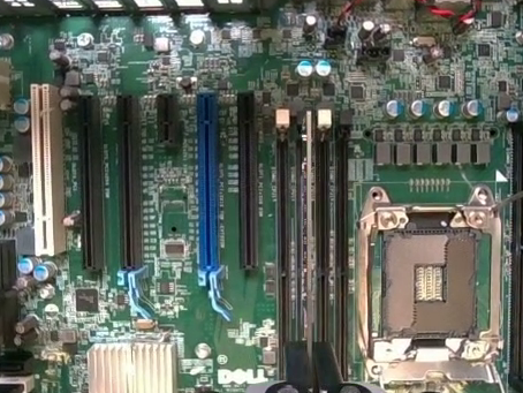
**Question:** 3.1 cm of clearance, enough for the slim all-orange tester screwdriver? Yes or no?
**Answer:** Can't see any slim all-orange tester screwdriver.

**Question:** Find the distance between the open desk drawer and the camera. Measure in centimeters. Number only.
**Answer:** Not visible.

